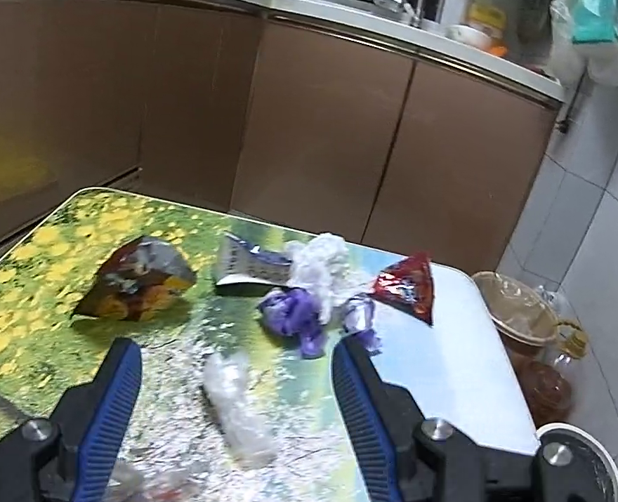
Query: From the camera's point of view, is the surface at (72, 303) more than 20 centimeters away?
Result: yes
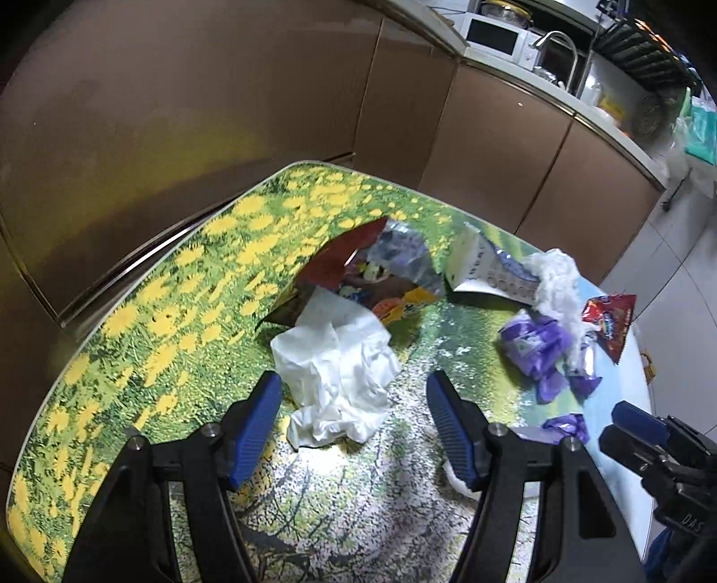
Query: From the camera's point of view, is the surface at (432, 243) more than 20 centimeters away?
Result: yes
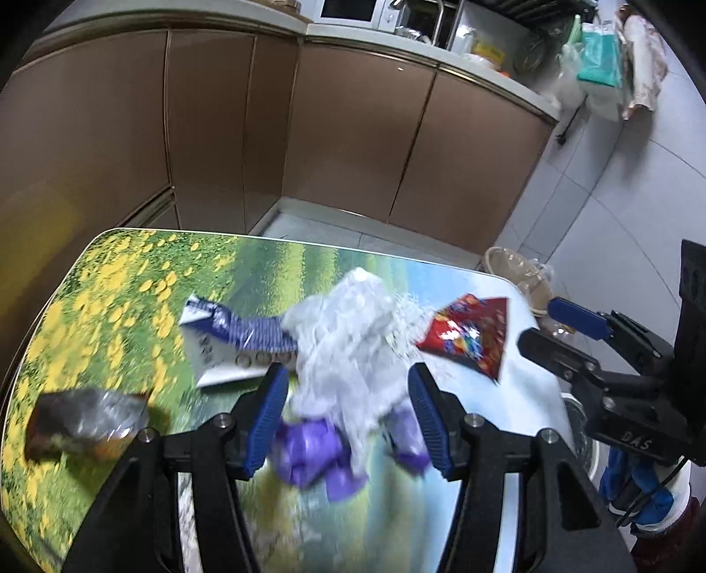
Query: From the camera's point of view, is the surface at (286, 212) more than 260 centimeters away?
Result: no
